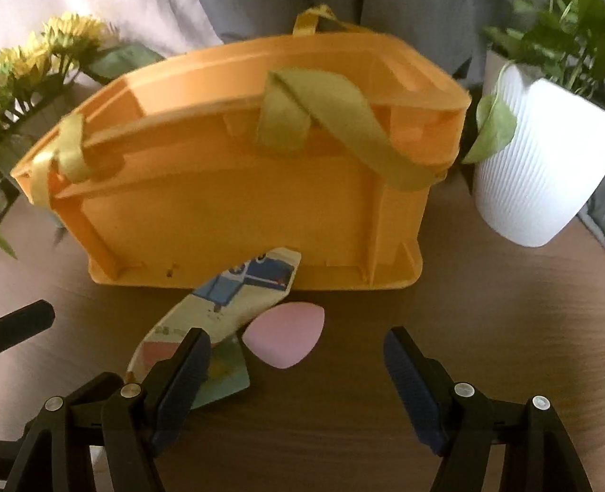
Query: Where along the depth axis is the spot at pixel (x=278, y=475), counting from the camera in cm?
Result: 13.0
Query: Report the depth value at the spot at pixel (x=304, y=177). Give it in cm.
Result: 13.8
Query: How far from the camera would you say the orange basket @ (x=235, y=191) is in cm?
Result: 14.9
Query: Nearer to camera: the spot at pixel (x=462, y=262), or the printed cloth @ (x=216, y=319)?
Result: printed cloth @ (x=216, y=319)
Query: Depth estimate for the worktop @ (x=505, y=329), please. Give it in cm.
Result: 17.1
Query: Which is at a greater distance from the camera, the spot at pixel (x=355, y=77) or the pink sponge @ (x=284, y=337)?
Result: spot at pixel (x=355, y=77)
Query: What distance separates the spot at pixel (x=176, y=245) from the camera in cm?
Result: 19.3
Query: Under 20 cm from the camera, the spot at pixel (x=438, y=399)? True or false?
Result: True.
